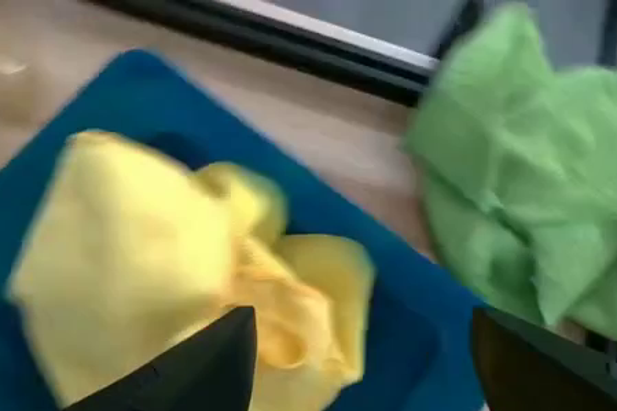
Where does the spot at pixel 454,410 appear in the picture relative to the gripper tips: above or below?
Below
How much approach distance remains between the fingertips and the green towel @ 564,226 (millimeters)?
Approximately 177mm
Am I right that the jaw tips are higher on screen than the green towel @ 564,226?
No
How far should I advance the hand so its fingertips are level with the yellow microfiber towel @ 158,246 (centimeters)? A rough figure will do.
Approximately 7cm
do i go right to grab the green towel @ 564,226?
Yes
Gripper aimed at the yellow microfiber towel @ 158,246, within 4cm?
No
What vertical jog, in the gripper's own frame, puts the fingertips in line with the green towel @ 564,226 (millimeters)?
Down: 30mm
